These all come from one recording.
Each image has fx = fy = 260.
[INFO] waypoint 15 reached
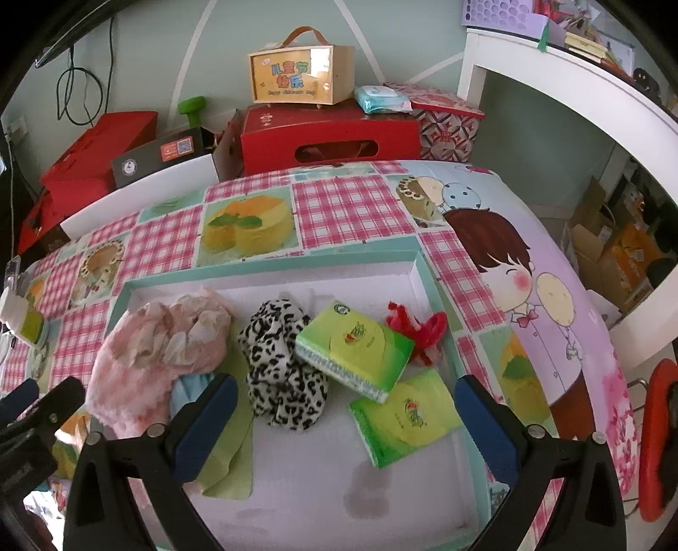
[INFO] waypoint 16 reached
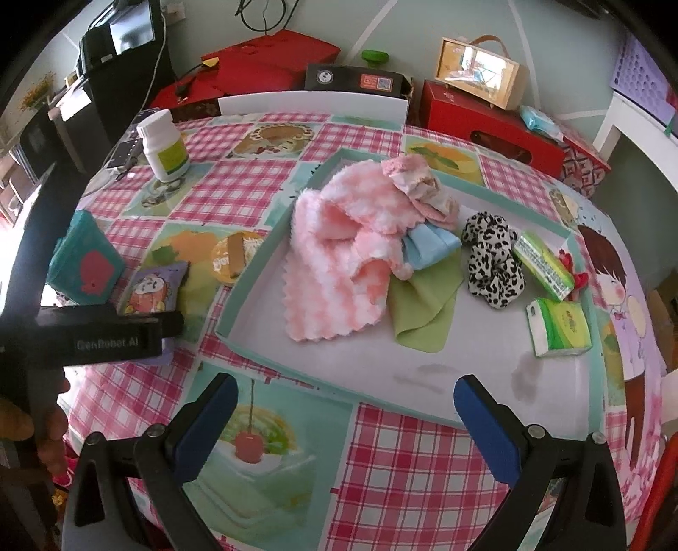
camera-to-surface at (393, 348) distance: 0.171 m
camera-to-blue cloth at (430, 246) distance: 0.168 m
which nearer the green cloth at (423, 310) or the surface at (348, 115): the green cloth at (423, 310)
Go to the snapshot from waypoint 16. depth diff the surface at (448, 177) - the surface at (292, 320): 0.062 m
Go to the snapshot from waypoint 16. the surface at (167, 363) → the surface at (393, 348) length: 0.158 m
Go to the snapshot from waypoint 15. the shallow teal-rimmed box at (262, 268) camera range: 0.213 m
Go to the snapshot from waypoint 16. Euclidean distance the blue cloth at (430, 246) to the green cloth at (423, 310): 0.045 m
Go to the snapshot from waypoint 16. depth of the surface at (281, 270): 0.198 m
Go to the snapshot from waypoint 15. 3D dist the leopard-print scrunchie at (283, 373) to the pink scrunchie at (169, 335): 0.076 m
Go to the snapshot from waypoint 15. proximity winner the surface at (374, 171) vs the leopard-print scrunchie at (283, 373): the leopard-print scrunchie at (283, 373)
